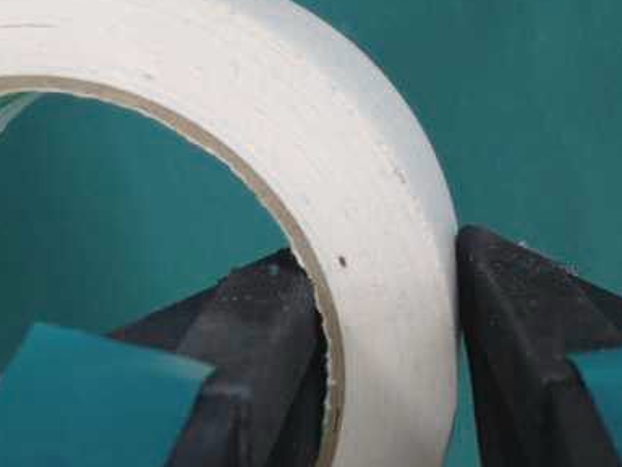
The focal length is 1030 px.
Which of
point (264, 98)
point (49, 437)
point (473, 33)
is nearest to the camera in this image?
point (49, 437)

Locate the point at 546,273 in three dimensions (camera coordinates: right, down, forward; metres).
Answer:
(0.028, 0.005, 0.121)

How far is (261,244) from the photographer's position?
0.939ft

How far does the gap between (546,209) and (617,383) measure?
0.196 meters

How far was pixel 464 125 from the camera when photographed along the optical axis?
0.276 metres

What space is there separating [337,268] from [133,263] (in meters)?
0.177

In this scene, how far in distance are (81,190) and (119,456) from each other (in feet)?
0.744

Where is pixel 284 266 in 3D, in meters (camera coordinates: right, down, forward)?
(-0.003, 0.004, 0.128)

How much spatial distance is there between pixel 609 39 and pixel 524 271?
16.5 centimetres

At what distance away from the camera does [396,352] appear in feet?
0.422

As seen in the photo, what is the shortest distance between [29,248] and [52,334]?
0.709 feet

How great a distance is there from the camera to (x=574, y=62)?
0.886 ft

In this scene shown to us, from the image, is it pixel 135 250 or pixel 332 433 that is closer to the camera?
pixel 332 433

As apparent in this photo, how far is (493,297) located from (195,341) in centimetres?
3.5

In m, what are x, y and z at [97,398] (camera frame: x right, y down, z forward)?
(-0.017, 0.013, 0.083)

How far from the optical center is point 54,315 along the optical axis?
0.986ft

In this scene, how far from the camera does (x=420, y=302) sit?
0.126 m

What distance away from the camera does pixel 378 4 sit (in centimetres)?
27.7

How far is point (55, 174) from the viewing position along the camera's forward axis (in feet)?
0.971

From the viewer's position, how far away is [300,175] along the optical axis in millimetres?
124

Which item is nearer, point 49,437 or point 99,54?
point 49,437

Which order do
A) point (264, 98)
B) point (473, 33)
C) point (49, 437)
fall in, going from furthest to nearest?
point (473, 33) → point (264, 98) → point (49, 437)

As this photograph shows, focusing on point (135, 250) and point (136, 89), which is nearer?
point (136, 89)
